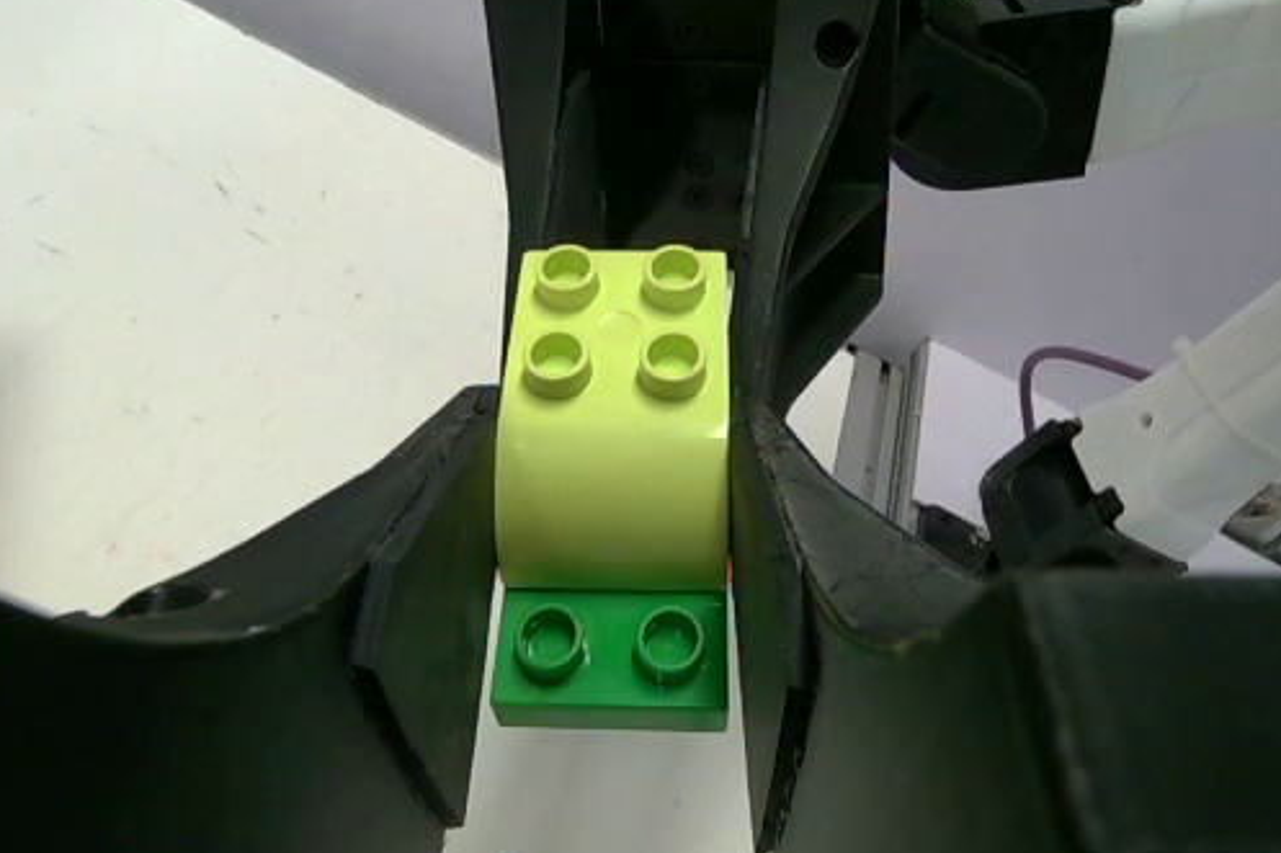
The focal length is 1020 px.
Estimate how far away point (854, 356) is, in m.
0.740
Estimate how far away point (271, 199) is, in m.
0.610
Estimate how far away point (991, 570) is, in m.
0.511
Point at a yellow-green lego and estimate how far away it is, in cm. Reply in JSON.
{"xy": [614, 411], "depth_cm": 13.7}
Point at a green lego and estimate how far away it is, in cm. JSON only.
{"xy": [609, 655], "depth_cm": 13.3}
